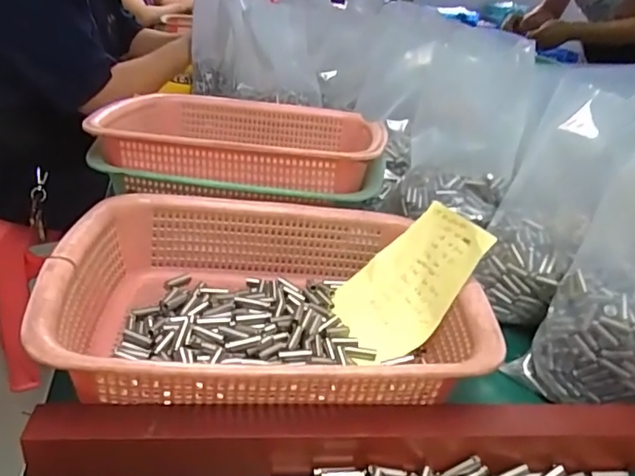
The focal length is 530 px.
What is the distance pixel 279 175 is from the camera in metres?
0.503

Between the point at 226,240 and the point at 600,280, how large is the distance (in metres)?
0.302

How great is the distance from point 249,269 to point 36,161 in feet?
2.626

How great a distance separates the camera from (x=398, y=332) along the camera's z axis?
0.421 metres

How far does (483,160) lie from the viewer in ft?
1.765

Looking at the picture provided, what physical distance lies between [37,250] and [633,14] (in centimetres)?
169.7

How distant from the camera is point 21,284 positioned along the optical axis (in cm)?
125.8

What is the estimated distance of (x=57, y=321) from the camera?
1.014 feet

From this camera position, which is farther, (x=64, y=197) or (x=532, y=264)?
(x=64, y=197)

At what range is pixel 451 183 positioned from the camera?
0.527 metres

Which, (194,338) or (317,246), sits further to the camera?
(317,246)

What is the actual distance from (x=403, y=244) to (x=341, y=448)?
208 millimetres

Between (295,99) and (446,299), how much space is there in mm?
393

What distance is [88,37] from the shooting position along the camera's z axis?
0.935 m

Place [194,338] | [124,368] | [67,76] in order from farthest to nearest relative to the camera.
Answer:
[67,76]
[194,338]
[124,368]

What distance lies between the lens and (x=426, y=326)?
1.353 feet

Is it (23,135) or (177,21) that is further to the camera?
(177,21)

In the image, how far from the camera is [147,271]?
469 millimetres

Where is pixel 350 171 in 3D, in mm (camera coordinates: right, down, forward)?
(31, -63, 500)

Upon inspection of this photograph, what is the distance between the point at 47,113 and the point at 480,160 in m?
0.839

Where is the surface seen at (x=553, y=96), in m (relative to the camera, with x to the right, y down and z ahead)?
(0.223, -0.134, 0.501)

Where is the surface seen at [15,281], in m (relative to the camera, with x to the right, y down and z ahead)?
(-0.715, 0.104, 1.257)

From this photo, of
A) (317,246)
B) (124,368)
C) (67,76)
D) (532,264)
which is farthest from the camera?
(67,76)
